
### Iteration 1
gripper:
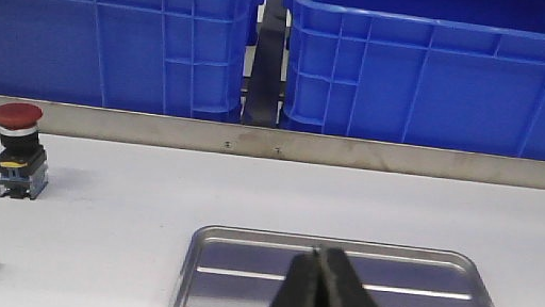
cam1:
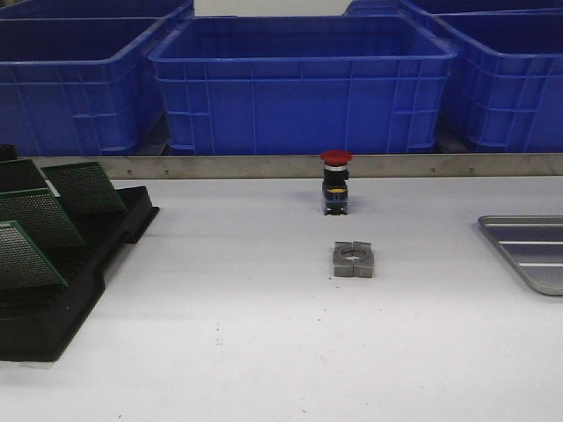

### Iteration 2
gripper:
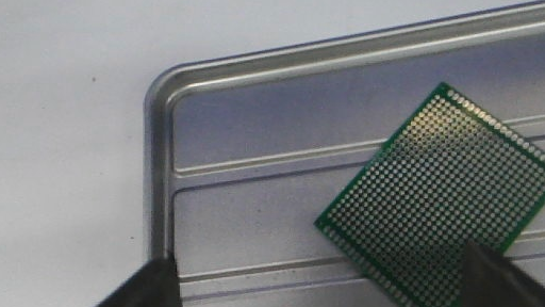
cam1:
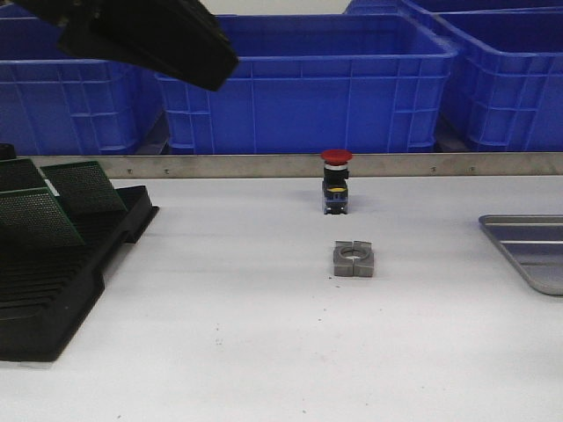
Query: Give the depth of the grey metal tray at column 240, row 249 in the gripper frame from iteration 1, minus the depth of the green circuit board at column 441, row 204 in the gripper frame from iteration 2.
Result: 22.7 centimetres
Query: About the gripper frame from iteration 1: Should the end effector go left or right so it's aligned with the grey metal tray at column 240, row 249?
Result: left
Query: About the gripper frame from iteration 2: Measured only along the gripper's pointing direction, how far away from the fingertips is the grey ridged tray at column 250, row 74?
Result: roughly 13.4 centimetres
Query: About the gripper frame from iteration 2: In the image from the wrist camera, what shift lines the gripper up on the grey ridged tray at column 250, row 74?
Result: left 3.1 centimetres and up 1.9 centimetres
